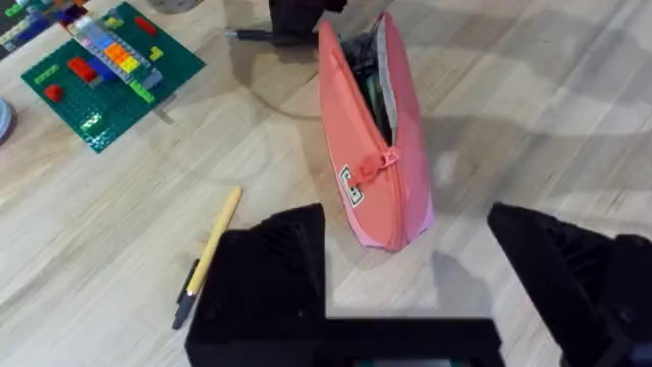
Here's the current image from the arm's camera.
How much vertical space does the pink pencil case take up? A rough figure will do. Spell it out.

nine centimetres

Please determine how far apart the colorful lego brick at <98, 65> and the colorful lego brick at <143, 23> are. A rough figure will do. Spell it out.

eight centimetres

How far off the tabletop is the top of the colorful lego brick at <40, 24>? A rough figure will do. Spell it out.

eight centimetres

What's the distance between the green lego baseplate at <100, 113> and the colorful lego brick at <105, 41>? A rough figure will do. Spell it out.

eight centimetres

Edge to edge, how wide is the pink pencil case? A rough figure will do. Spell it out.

nine centimetres

